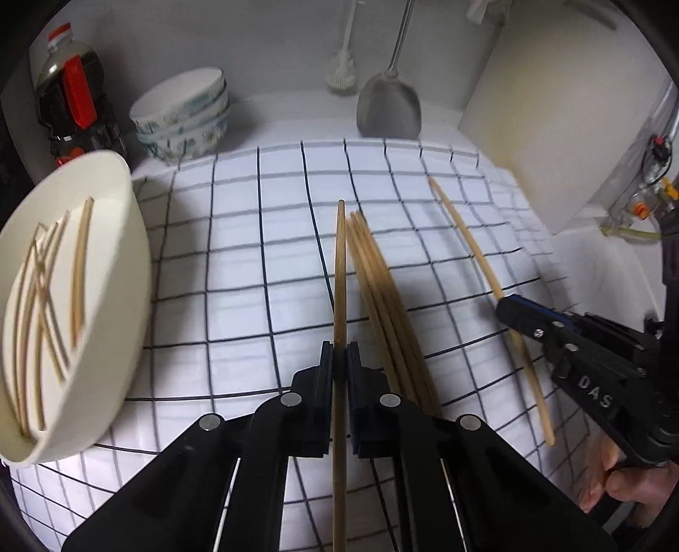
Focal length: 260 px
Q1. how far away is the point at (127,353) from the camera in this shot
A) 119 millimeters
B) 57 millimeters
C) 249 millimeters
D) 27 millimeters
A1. A

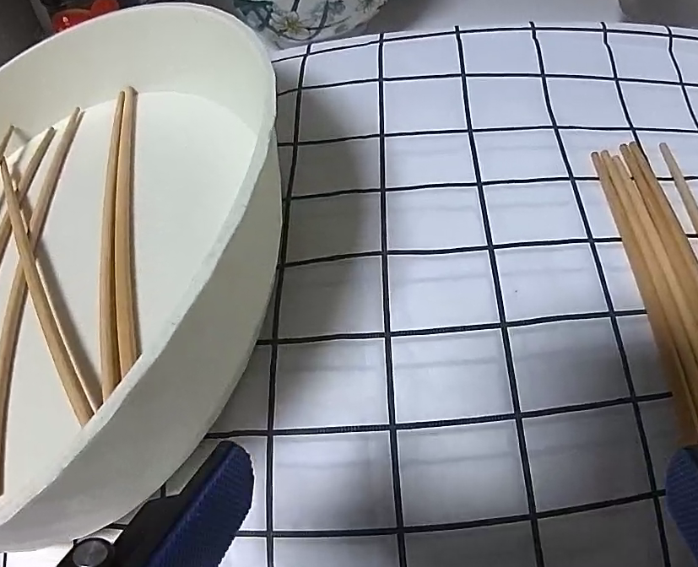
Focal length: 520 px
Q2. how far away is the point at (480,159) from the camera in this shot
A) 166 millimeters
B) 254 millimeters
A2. B

